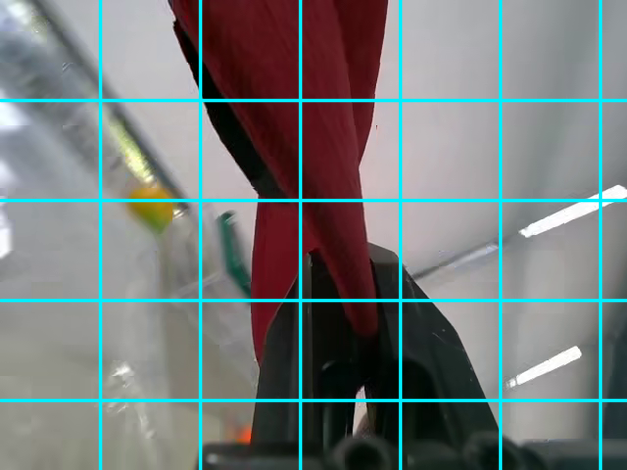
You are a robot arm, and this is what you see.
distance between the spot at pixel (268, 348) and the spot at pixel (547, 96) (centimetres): 99.0
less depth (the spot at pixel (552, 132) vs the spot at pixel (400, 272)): spot at pixel (400, 272)
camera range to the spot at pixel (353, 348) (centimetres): 6.1
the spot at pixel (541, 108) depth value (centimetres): 84.6
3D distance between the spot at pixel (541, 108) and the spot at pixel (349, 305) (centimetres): 97.5
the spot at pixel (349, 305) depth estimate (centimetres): 6.4
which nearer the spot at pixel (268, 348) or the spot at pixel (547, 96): spot at pixel (268, 348)
